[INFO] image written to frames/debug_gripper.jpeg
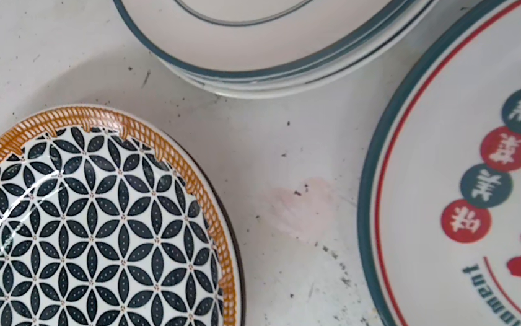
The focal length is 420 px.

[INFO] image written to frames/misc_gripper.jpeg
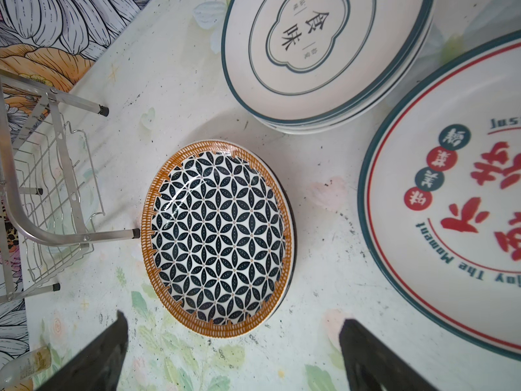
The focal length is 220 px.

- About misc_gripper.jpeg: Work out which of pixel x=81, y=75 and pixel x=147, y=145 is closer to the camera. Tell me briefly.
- That's pixel x=147, y=145.
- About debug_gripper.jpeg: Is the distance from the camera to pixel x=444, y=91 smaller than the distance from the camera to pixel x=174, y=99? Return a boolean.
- True
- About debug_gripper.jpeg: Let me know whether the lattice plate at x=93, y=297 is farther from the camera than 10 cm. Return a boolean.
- True
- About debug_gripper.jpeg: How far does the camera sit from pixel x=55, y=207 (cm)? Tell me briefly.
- The camera is 25.4 cm from pixel x=55, y=207.
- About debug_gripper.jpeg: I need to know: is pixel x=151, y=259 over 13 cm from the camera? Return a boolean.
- True
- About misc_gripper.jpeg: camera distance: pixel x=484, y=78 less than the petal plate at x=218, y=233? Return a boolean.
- True
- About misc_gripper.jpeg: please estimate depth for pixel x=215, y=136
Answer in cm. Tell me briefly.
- Close to 29.4 cm.
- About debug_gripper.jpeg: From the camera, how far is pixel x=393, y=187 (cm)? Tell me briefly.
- Its depth is about 22.1 cm.
